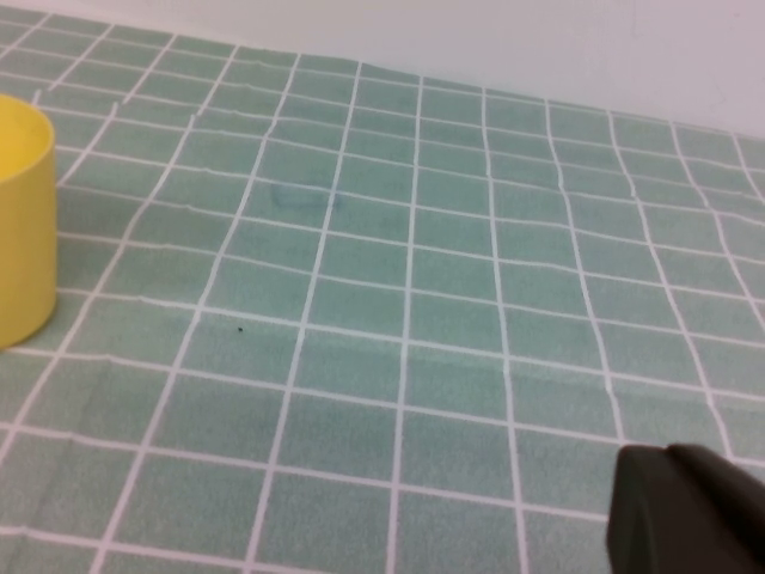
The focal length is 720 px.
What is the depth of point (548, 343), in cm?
35.5
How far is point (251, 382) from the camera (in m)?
0.308
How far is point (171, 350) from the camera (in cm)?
31.5
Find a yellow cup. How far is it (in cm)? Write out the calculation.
Position in the image: (32, 254)
Endpoints: (28, 104), (28, 336)
Span in the image = 336 - 104 = 232 px
Real span ≈ 9.4 cm
Distance = focal length × real span / span in the image = 720 × 9.4 / 232 = 29.2 cm
